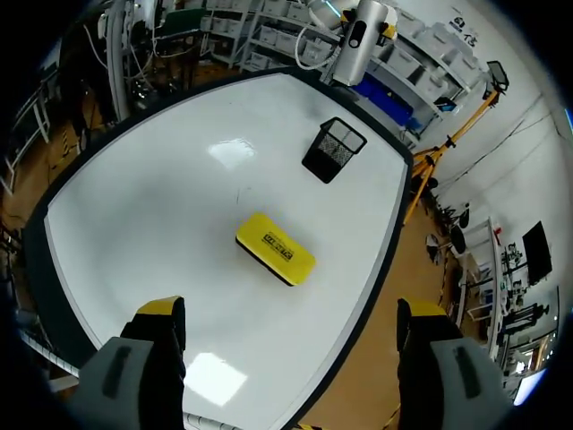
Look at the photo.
The distance separating the eraser at [274, 248] and the cup at [333, 148] is roughly one hundred ninety-three millimetres.
For pixel [261, 307] versus pixel [330, 202], closer to the camera is pixel [261, 307].
The distance from the camera to pixel [393, 283] is one thousand two hundred seventy-one millimetres.
Between the eraser at [274, 248] and the cup at [333, 148], the one that comes first in depth is the eraser.
Relative to the camera, the board at [161, 205] sits at a depth of two hundred thirty-nine millimetres.
Out of pixel [153, 236] and pixel [414, 157], the one further from the camera is pixel [414, 157].
Between pixel [422, 91] and pixel [434, 228], the one more in the foreground is pixel [422, 91].
